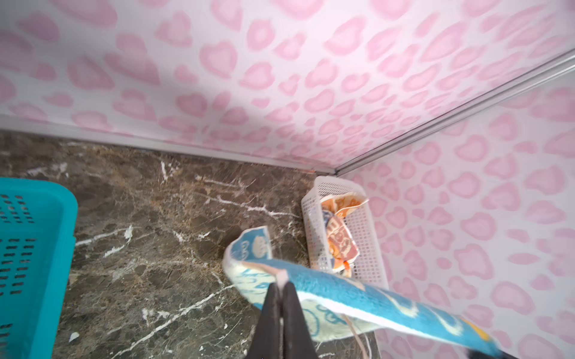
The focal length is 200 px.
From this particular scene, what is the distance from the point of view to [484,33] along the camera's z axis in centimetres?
36.1

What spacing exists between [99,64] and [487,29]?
63.1 cm

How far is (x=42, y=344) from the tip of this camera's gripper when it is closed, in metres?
0.289

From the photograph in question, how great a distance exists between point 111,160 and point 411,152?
0.821 meters

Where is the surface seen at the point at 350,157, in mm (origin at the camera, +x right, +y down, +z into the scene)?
(276, -80, 794)

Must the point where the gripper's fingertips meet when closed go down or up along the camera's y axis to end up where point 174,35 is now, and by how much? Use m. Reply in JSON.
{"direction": "up", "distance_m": 0.230}

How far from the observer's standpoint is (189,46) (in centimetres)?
28.4

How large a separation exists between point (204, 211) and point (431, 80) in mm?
579

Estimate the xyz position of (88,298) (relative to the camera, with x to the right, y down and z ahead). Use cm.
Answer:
(-29.2, 17.0, 30.7)

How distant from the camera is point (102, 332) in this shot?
30.4cm

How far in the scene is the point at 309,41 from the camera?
31.4 centimetres

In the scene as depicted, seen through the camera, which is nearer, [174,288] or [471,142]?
[174,288]

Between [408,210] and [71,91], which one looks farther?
[408,210]

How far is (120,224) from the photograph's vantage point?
0.358 metres

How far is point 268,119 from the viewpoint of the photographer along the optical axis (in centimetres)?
47.0

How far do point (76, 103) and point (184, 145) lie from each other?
18.9 cm

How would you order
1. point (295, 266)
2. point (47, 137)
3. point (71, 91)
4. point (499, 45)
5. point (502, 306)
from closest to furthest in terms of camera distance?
point (295, 266)
point (71, 91)
point (47, 137)
point (499, 45)
point (502, 306)

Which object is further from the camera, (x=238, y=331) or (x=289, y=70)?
(x=238, y=331)

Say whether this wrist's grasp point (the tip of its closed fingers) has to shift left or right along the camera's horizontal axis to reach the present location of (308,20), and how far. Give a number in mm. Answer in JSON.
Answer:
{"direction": "right", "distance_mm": 41}

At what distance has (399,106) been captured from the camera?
52.3 centimetres

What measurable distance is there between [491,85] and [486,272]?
457 mm

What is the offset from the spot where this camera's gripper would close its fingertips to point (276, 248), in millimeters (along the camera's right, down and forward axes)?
(-9, 122, 446)

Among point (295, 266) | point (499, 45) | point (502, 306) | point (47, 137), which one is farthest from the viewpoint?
point (502, 306)

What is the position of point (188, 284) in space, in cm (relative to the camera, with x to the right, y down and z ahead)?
(-17.8, 19.2, 39.1)

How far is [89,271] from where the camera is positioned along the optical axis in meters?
0.317

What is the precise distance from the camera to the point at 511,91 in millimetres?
499

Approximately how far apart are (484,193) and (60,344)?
3.009ft
